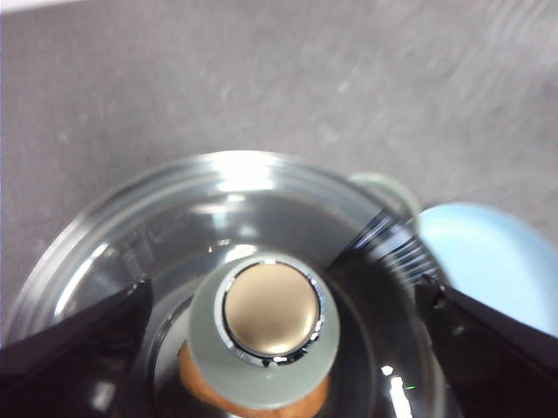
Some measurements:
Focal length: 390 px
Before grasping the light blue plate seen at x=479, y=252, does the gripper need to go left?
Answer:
No.
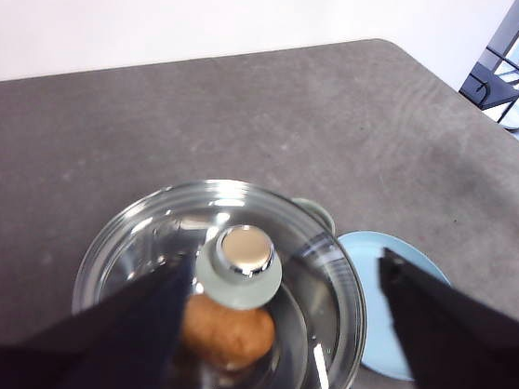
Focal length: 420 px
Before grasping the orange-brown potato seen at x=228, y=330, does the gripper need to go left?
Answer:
Yes.
